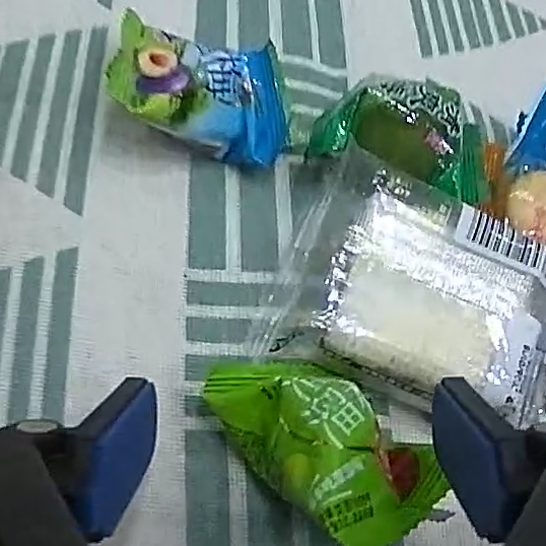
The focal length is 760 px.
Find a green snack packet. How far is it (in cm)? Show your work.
Location: (301, 425)
Edge pixels: (278, 492), (361, 392)
Apparent span = √((361 - 278)² + (492 - 392)²) = 130 px
True span ≈ 2.7 cm
Depth = focal length · true span / apparent span = 760 · 2.7 / 130 = 15.8 cm
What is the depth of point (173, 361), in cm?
18.0
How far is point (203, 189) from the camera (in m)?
0.21
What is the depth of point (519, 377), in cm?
17.8
